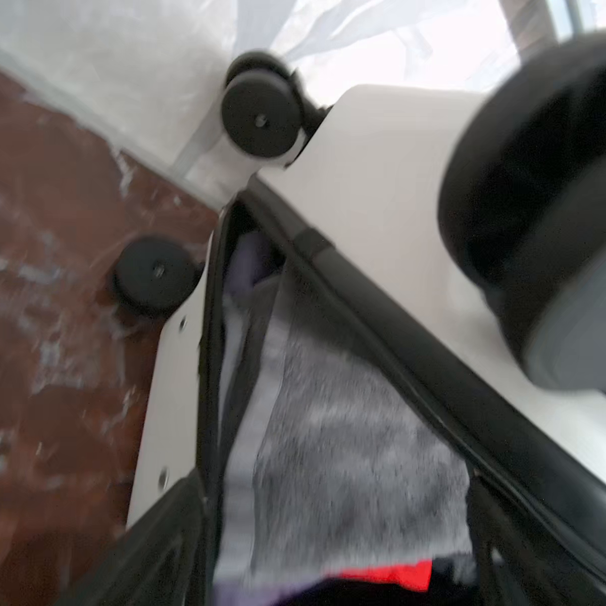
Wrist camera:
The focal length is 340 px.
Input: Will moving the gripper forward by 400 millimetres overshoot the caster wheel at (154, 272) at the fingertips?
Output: Yes
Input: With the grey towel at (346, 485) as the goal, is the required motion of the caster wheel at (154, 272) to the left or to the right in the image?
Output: Right
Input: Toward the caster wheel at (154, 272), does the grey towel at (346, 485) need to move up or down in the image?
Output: Up
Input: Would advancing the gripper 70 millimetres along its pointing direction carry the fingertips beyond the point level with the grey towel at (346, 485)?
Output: No
